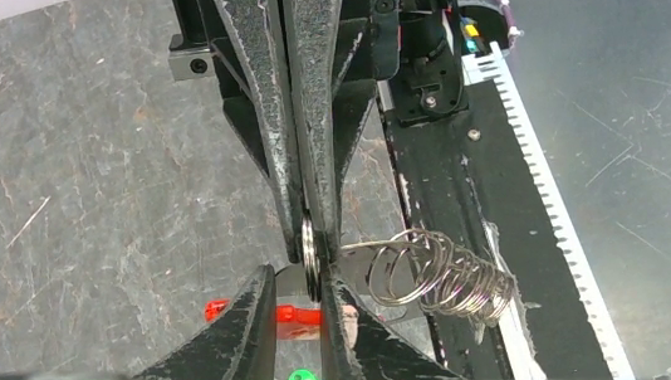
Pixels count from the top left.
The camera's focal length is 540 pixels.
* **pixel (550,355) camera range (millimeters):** 404
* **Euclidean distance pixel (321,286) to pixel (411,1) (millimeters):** 395
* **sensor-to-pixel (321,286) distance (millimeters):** 141
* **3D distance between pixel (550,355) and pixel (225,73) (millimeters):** 337
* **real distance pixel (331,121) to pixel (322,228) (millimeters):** 26
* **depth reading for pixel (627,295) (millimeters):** 418
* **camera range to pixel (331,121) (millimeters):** 131
